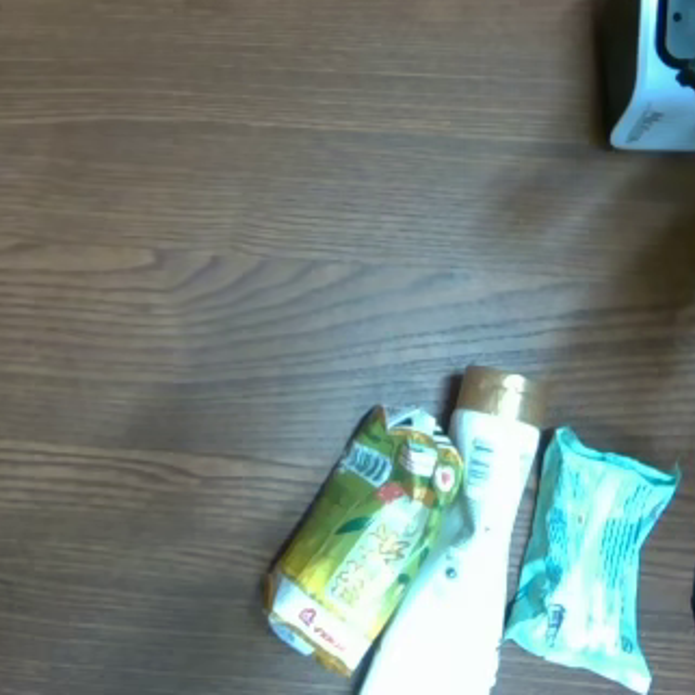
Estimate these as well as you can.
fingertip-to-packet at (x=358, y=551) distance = 28.3 centimeters
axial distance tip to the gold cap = 24.6 centimeters
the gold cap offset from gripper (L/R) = right: 9.9 centimeters
